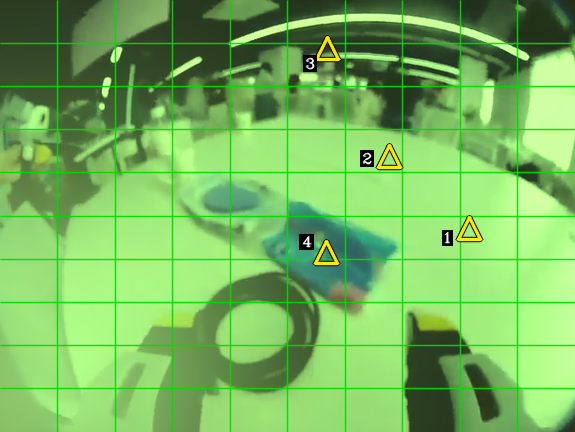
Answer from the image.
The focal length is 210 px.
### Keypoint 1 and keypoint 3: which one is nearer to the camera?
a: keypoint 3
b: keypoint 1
b: keypoint 1

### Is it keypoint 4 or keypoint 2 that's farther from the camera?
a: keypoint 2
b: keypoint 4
a: keypoint 2

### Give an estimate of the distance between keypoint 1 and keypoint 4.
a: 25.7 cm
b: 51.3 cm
a: 25.7 cm

